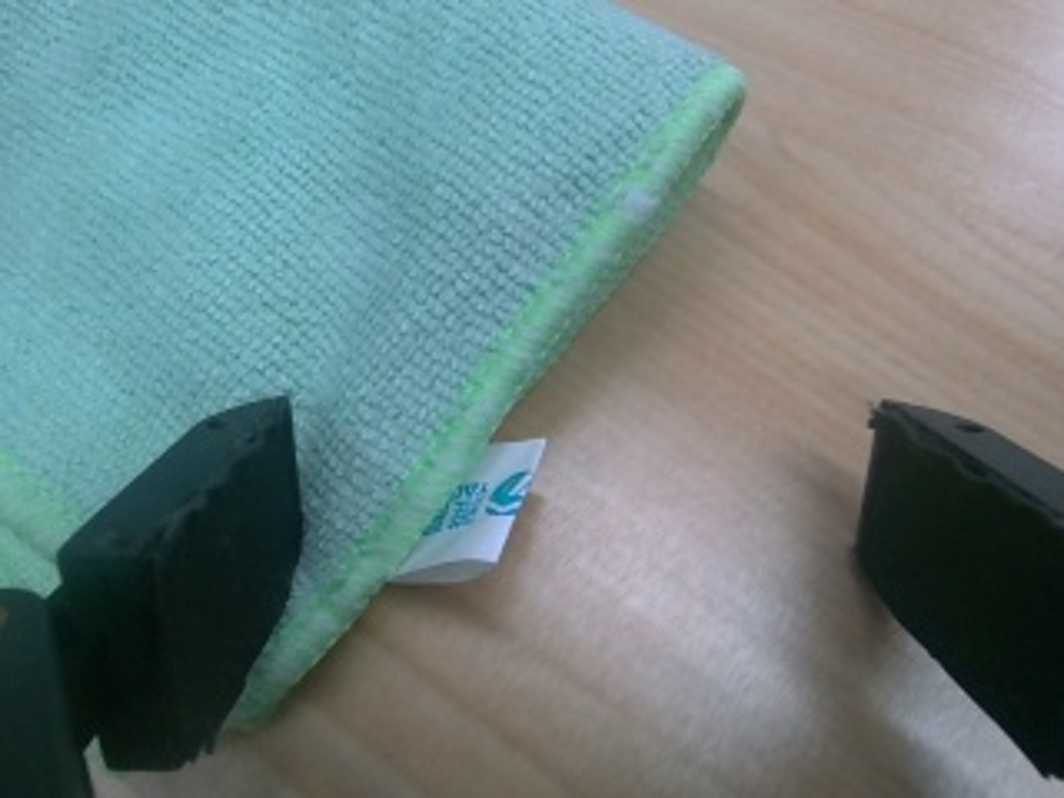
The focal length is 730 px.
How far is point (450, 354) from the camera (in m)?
0.089
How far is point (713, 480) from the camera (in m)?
0.106
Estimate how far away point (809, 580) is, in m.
0.099
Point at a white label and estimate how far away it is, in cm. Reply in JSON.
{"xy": [483, 510], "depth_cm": 9.0}
